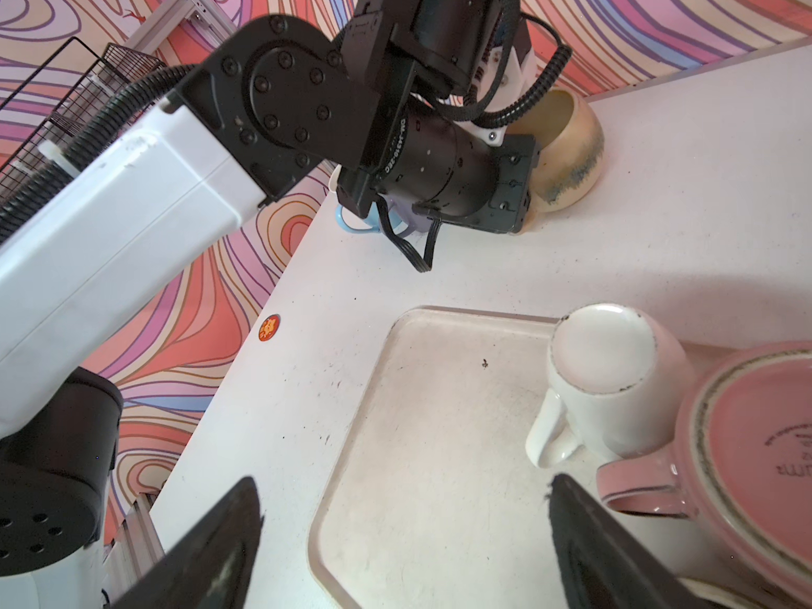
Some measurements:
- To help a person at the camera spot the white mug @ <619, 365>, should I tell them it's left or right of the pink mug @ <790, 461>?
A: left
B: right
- A: left
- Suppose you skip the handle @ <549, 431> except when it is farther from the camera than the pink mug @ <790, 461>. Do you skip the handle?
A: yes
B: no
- B: no
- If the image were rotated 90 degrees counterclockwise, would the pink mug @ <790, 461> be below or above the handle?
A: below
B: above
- B: above
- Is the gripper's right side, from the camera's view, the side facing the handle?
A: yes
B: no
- A: yes
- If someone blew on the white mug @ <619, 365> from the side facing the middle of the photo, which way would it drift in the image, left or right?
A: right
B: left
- A: right
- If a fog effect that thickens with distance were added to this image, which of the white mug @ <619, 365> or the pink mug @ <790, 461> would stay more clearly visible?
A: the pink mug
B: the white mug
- A: the pink mug
